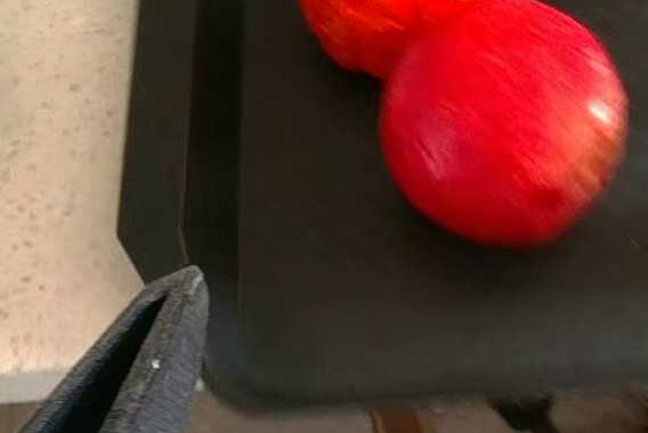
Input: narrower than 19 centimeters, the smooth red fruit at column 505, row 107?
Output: Yes.
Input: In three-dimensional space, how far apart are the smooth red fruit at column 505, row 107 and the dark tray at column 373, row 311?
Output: 9.5 centimeters.
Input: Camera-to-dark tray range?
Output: 29.4 centimeters.
